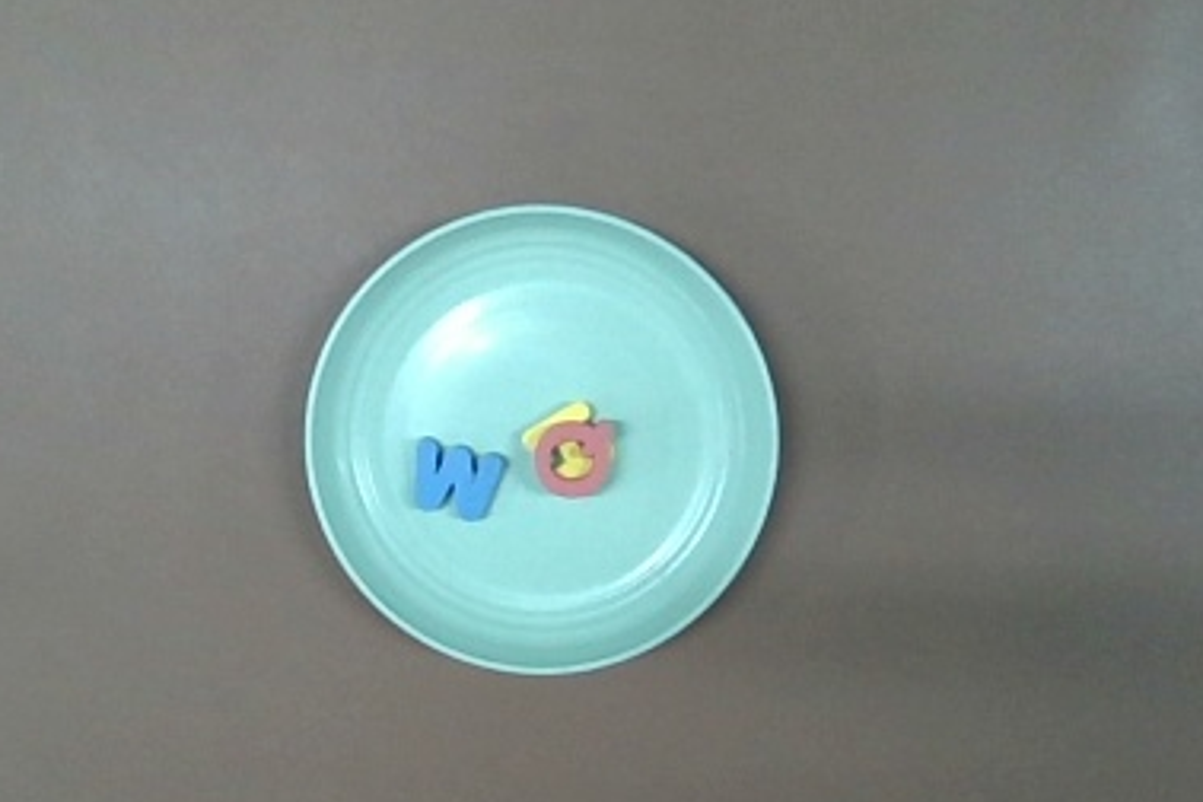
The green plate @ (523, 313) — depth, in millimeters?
539 millimeters

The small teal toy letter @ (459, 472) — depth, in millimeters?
543 millimeters

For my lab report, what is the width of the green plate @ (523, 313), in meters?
0.200 meters

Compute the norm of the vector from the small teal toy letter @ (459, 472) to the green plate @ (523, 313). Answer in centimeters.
7.5 centimeters

